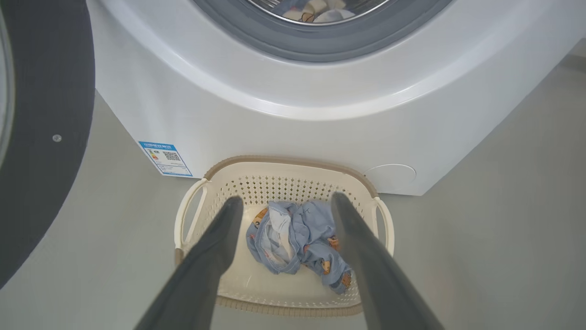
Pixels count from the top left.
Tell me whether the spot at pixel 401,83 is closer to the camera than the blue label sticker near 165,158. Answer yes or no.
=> yes
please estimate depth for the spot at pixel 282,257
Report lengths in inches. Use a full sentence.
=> The spot at pixel 282,257 has a depth from the camera of 14.5 inches.
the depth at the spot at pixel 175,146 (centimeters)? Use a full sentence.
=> The spot at pixel 175,146 sits 39.6 centimeters from the camera.
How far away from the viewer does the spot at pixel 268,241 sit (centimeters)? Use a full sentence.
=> The depth of the spot at pixel 268,241 is 38.8 centimeters.
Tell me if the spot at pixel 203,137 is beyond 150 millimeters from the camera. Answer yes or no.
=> yes
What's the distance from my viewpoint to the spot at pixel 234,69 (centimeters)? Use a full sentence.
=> In camera coordinates, the spot at pixel 234,69 has a depth of 28.5 centimeters.
